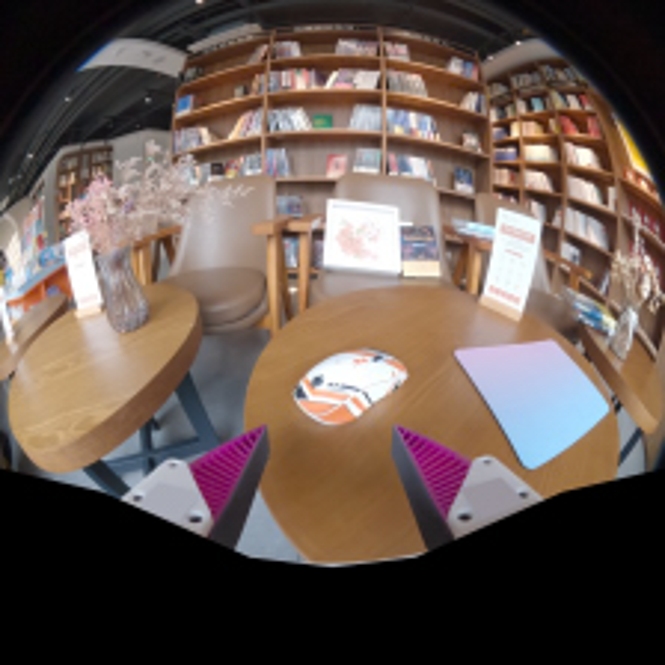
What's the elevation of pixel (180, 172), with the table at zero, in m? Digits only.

0.251

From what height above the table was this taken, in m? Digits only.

0.202

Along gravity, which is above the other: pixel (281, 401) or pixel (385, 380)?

pixel (385, 380)

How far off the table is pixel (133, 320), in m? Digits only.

0.018

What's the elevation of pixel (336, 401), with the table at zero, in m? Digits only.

0.021

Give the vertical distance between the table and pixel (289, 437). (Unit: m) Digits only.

0.000

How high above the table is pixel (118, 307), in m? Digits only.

0.049

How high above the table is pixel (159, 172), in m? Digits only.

0.260

